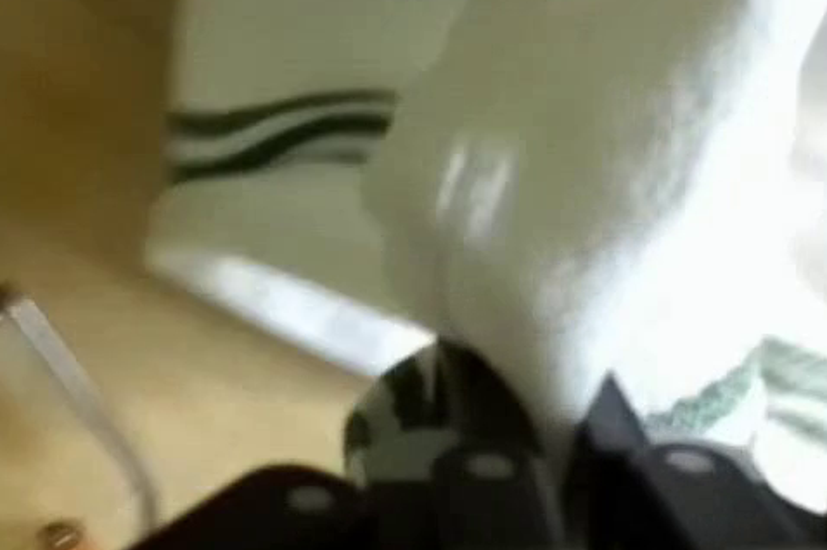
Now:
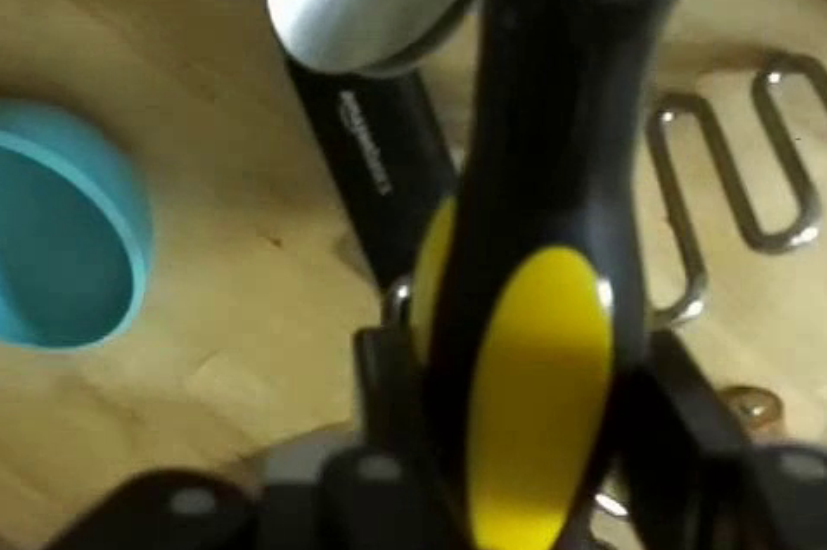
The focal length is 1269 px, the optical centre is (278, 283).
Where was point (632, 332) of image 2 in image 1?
moved
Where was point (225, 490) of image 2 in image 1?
on the gripper
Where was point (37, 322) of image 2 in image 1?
out of view
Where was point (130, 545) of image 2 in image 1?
on the gripper
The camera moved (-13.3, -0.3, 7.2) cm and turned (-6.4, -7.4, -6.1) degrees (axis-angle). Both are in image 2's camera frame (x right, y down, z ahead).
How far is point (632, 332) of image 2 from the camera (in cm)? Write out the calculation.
In image 1: it moved, so can't triangulate
Depth ≈ 15.6 cm
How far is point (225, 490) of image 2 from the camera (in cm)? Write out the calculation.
In image 1: it moves with the camera, so can't triangulate
Depth ≈ 12.1 cm
